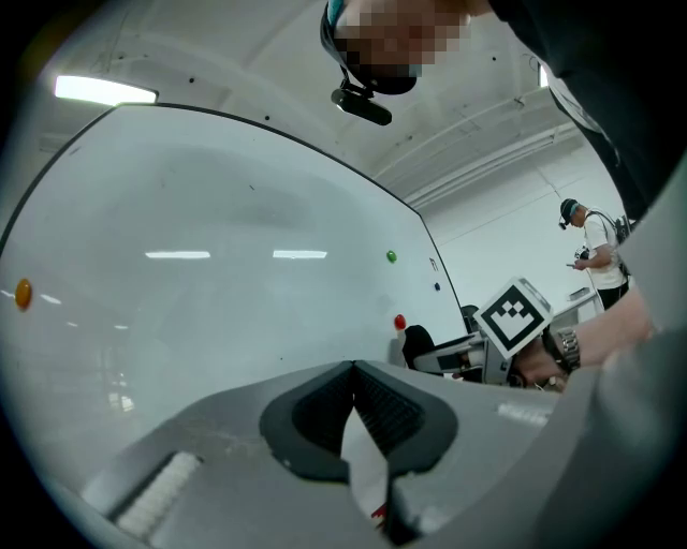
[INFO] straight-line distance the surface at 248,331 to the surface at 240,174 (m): 0.243
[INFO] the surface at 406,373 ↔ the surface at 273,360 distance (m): 0.131
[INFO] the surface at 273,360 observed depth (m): 0.147
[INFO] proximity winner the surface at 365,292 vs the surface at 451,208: surface at 365,292
